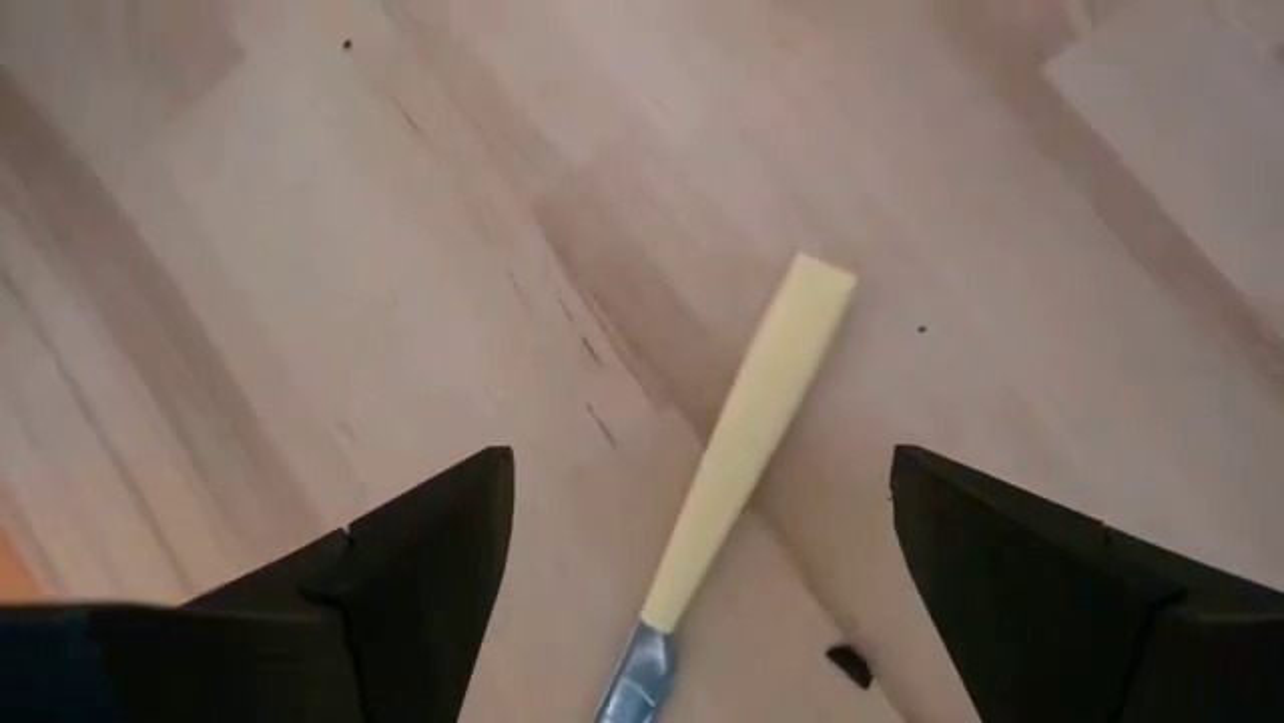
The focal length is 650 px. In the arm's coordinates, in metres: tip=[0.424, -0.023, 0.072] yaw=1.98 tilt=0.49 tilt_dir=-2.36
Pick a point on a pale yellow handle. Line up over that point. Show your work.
Pale yellow handle: at (809, 304)
Where the gripper would land: (735, 465)
Gap right in the image ≈ 0.021 m
Gap up in the image ≈ 0.044 m
Image right, in the arm's axes = (cos(yaw), sin(yaw)) = (cos(1.98), sin(1.98)) = (-0.398, 0.917)
Image up, in the arm's axes = (-sin(yaw), cos(yaw)) = (-0.917, -0.398)
Move = gap right * image right + gap up * image up = 0.021 * (-0.398, 0.917) + 0.044 * (-0.917, -0.398) = (-0.049, 0.002) m
New position = tip + move = (0.424, -0.023) + (-0.049, 0.002) = (0.375, -0.021) m
Distance to move = sqrt((-0.049)^2 + 0.002^2) = 0.049 m
Lined up before moving (within 0.02 m)? 0.049 >= 0.02, so no
